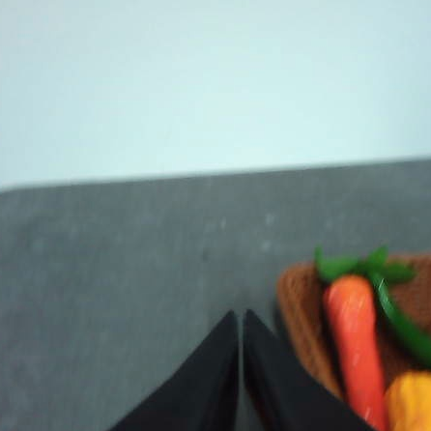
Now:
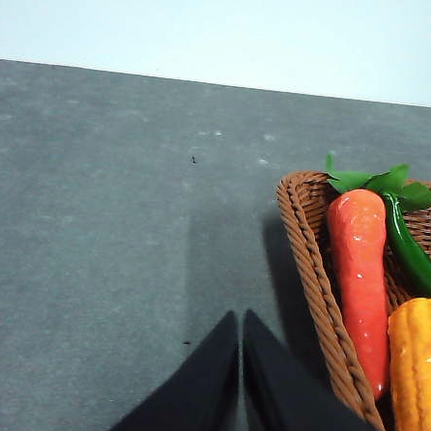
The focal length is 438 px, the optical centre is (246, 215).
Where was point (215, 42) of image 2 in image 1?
[210, 138]
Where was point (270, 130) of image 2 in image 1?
[269, 212]
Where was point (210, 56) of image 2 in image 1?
[207, 151]
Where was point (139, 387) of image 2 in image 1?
out of view
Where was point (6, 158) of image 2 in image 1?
[45, 285]
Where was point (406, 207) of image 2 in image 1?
[391, 283]
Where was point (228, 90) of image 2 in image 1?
[228, 177]
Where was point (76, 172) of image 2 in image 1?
[106, 288]
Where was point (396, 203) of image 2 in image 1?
[381, 282]
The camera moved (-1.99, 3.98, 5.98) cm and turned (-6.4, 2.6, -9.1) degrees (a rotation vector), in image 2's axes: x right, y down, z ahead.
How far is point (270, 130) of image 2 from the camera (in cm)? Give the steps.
Same point in image 1: (269, 212)
Lens distortion: small
Without the rotation = (269, 212) rotated by (6.4, -2.6, 9.1) degrees = (253, 165)
Parallax in y = 165 - 130 = 35 px
Pixels from centre = 165 - 215 = -50 px
Depth = (focal length · move down - pixels from centre · move ahead) / parallax = (438 · 3.98 - (-50) · 5.98) / 35 = (1743.24 - (-299)) / 35 = 2042.24 / 35 = 58.3 cm
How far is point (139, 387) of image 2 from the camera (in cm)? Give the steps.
Same point in image 1: out of view, so can't triangulate
Depth by eye ≈ 23.9 cm
